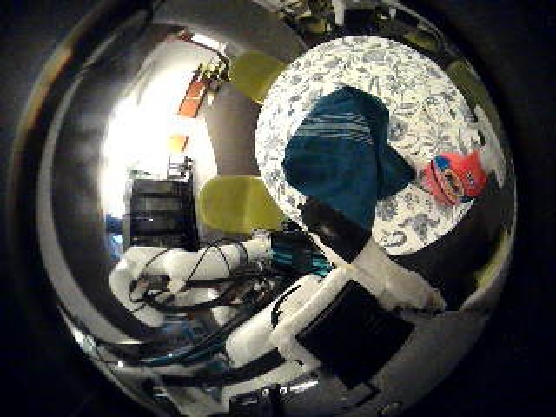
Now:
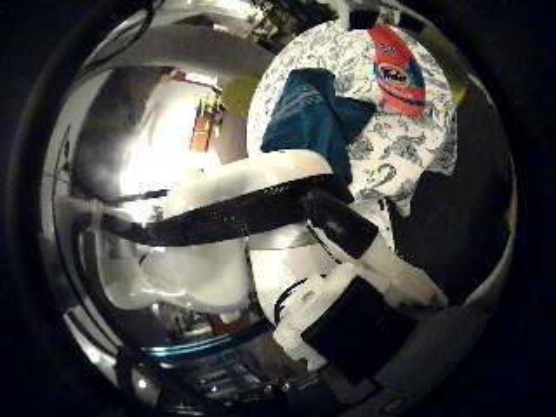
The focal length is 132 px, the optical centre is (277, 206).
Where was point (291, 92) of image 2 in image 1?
[335, 113]
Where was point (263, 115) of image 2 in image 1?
[285, 114]
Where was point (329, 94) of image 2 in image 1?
[380, 140]
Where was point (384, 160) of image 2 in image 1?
[402, 228]
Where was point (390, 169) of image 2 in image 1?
[402, 237]
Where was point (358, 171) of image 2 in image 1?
[377, 228]
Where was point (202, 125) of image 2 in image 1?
[196, 90]
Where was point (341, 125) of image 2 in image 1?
[380, 179]
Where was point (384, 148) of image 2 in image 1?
[406, 218]
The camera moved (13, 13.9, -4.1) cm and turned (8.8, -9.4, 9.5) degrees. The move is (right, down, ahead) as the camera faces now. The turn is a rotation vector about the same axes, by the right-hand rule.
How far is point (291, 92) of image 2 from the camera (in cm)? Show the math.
In image 1: (335, 113)
Lens distortion: too large to triangulate
Depth ≈ 35.6 cm
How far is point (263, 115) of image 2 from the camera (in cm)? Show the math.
In image 1: (285, 114)
Lens distortion: too large to triangulate
Depth ≈ 59.6 cm
